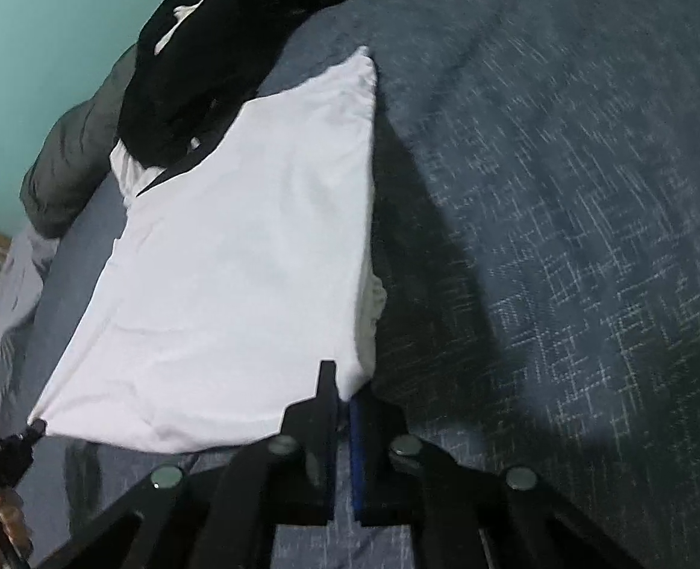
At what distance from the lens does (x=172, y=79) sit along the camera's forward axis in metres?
0.462

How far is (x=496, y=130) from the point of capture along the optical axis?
20.6 cm

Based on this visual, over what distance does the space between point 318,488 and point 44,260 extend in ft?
4.726

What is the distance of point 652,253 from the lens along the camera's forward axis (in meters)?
0.127

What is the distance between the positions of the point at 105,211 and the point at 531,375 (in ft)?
2.946

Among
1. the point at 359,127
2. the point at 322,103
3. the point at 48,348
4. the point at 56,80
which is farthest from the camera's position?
the point at 56,80

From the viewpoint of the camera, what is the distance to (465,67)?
0.243 meters

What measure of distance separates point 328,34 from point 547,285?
447mm

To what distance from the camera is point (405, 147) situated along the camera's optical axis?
0.803 feet

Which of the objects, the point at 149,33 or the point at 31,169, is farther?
the point at 31,169

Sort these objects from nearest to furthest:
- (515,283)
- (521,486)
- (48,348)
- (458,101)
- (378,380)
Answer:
(521,486), (515,283), (378,380), (458,101), (48,348)

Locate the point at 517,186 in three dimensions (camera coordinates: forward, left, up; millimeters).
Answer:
(184, -92, 53)

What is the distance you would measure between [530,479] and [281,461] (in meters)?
0.056

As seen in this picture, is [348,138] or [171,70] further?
[171,70]

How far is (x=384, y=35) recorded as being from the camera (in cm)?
33.7

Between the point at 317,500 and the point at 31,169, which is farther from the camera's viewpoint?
the point at 31,169

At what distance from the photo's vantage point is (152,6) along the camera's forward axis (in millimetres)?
760

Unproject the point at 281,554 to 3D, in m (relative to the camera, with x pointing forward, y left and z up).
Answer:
(0.178, 0.041, -0.164)

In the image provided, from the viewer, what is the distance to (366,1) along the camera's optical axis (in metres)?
0.415

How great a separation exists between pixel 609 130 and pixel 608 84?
42mm

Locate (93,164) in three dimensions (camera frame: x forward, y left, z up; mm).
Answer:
(815, 717, 333)

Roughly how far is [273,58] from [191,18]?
0.211 metres

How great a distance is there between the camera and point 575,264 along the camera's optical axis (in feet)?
0.492
